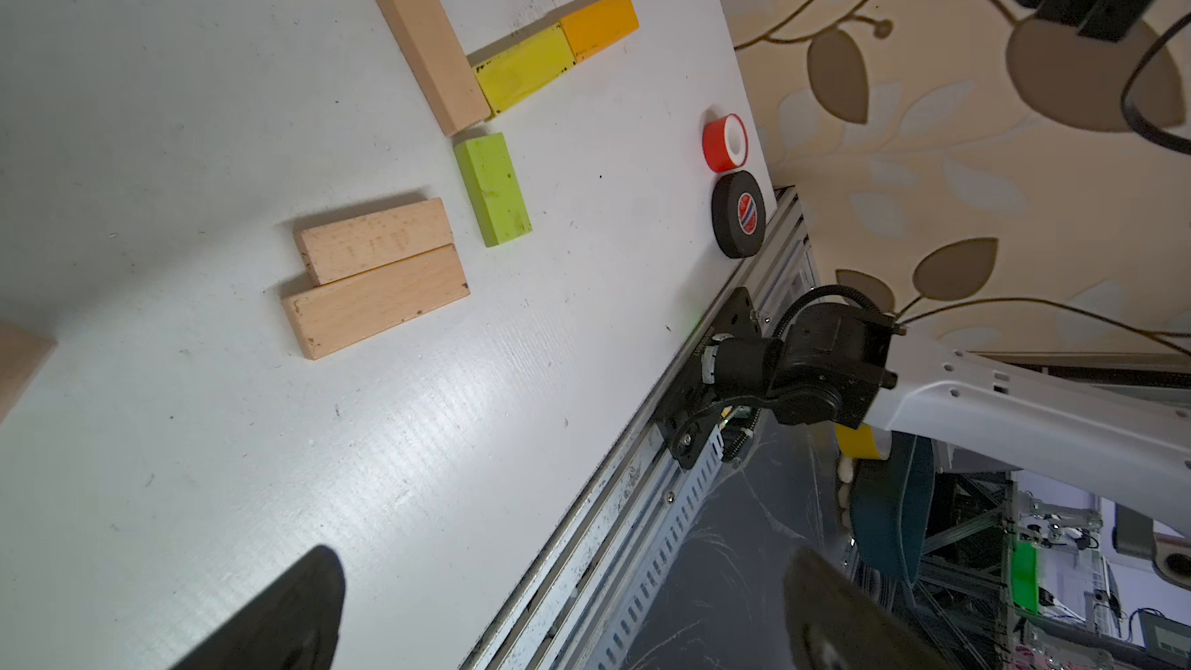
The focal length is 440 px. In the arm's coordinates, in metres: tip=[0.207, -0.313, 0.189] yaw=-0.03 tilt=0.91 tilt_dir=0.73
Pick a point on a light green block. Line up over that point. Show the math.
Light green block: at (484, 160)
Where the gripper would land: (329, 457)
Gap right in the image ≈ 0.072 m
Gap up in the image ≈ 0.157 m
Image right, in the arm's axes = (cos(yaw), sin(yaw)) = (cos(-0.03), sin(-0.03)) = (1.000, -0.030)
Image up, in the arm's axes = (-sin(yaw), cos(yaw)) = (0.030, 1.000)
Move = gap right · image right + gap up · image up = 0.072 · (1.000, -0.030) + 0.157 · (0.030, 1.000) = (0.077, 0.155) m
Goal = tip + move = (0.207, -0.313) + (0.077, 0.155) = (0.284, -0.158) m
Distance to move = √(0.077² + 0.155²) = 0.173 m
Lined up before the move (within 0.02 m)? 0.173 ≥ 0.02, so no
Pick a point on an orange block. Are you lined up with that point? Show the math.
Orange block: at (599, 24)
Where the gripper would land: (329, 457)
Gap right in the image ≈ 0.165 m
Gap up in the image ≈ 0.283 m
Image right, in the arm's axes = (cos(yaw), sin(yaw)) = (cos(-0.03), sin(-0.03)) = (1.000, -0.030)
Image up, in the arm's axes = (-sin(yaw), cos(yaw)) = (0.030, 1.000)
Move = gap right · image right + gap up · image up = 0.165 · (1.000, -0.030) + 0.283 · (0.030, 1.000) = (0.173, 0.278) m
Goal = tip + move = (0.207, -0.313) + (0.173, 0.278) = (0.380, -0.035) m
Distance to move = √(0.173² + 0.278²) = 0.327 m
Lined up (within 0.02 m)? 0.327 ≥ 0.02, so no
